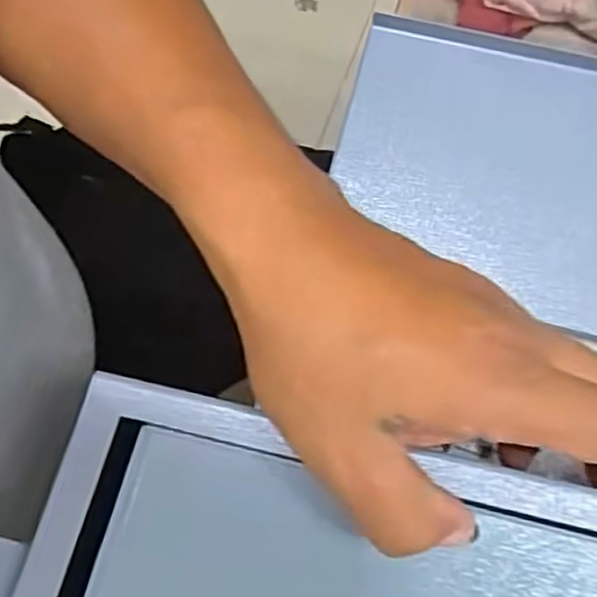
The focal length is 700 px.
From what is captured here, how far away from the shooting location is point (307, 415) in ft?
0.759

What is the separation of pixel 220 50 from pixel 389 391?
0.165 meters

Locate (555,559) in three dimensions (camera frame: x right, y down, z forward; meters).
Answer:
(0.094, 0.091, 0.261)

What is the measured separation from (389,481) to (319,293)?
2.49 inches

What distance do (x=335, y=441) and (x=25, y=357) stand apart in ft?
0.576

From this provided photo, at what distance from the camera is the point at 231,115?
0.857 ft

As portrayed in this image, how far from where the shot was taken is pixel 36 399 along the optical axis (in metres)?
0.358

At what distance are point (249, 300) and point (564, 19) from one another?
0.278 m

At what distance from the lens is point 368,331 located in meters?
0.220

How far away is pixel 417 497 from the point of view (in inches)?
9.29

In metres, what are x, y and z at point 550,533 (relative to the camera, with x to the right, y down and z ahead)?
(0.093, 0.082, 0.263)

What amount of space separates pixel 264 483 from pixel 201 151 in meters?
0.126

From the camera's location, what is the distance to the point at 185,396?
10.71 inches

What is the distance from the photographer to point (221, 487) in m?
0.282

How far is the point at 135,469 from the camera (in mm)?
283

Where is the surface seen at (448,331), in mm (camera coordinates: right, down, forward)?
(49, 9, 224)

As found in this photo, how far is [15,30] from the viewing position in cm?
30.0
